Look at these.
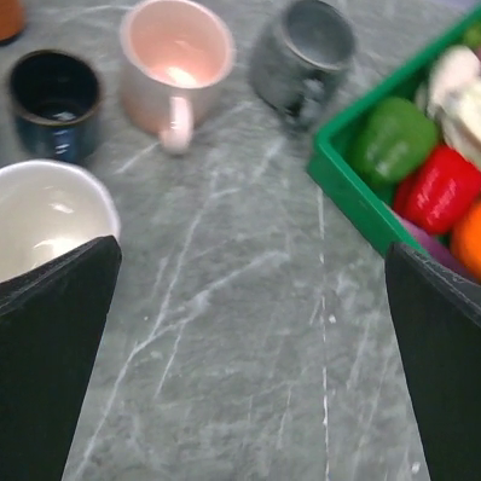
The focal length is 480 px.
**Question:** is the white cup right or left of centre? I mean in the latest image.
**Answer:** left

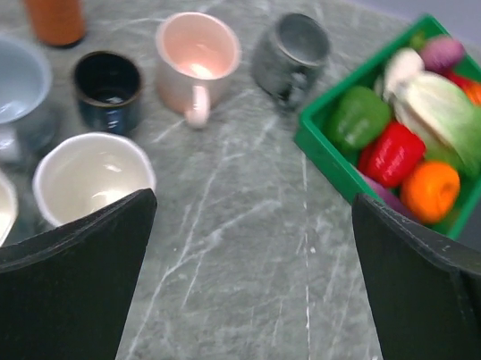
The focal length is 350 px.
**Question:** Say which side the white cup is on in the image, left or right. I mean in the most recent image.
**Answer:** left

